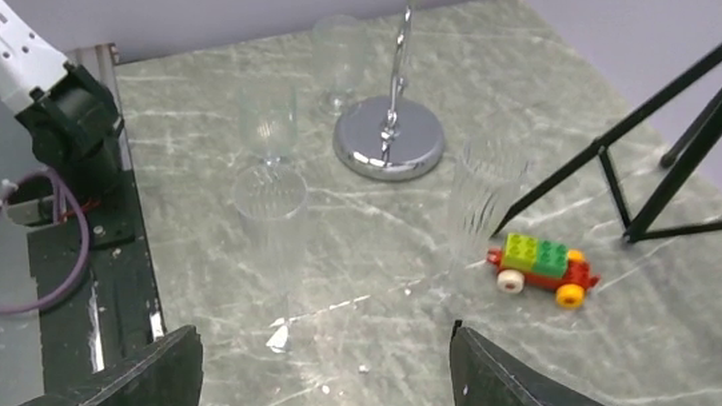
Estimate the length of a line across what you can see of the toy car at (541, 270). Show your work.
Actual size ≈ 11.7 cm
Endpoints: (487, 256), (594, 284)
Apparent size = √((594 - 487)² + (284 - 256)²) = 111 px
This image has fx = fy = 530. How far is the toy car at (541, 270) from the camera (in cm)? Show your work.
Distance from the camera = focal length × actual size / apparent size = 530 × 11.7 / 111 = 55.9 cm
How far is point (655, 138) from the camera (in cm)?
73.1
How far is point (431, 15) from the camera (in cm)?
88.9
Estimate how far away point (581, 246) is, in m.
0.618
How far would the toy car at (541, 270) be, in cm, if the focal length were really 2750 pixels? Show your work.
Distance from the camera = focal length × actual size / apparent size = 2750 × 11.7 / 111 = 289.9 cm
